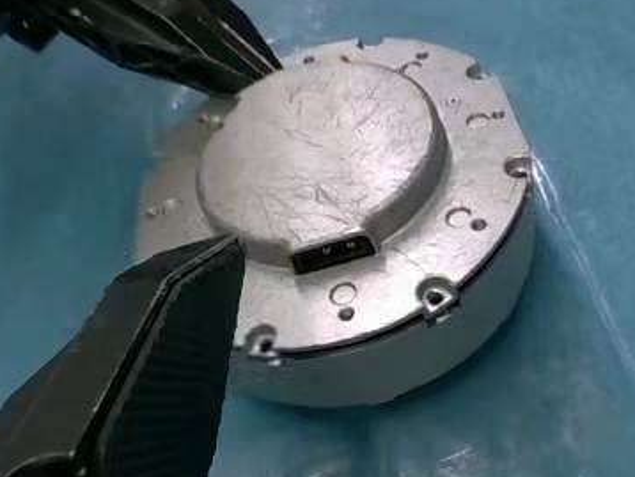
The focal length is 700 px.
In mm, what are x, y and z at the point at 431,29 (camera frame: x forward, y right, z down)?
(253, 42, -77)

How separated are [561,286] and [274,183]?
0.082 m

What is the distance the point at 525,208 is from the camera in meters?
0.149

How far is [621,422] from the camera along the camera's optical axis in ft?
0.521

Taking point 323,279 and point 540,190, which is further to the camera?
point 540,190

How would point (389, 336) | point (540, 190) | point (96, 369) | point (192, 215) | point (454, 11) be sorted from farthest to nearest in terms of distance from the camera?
1. point (454, 11)
2. point (540, 190)
3. point (192, 215)
4. point (389, 336)
5. point (96, 369)

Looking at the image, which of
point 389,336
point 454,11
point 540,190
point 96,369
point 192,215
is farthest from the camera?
point 454,11

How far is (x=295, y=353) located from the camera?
138 millimetres

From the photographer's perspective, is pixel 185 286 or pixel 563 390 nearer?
pixel 185 286

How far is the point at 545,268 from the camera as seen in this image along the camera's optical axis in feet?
0.607

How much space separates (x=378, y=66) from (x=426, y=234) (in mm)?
47

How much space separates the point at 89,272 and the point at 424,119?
12.3 cm

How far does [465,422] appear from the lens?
16.8 centimetres

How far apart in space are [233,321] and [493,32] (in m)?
0.185

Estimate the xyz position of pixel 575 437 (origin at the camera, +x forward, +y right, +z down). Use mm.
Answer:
(160, 60, 46)

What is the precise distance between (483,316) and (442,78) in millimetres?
62

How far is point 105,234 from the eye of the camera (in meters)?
0.233

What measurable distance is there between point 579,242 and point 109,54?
0.439 ft

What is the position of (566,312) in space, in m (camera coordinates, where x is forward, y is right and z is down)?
(0.177, 0.064, 0.019)

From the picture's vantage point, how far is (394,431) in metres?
0.171

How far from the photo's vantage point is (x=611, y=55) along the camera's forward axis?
22.5cm

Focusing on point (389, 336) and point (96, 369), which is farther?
point (389, 336)

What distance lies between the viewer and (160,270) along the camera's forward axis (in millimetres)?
86
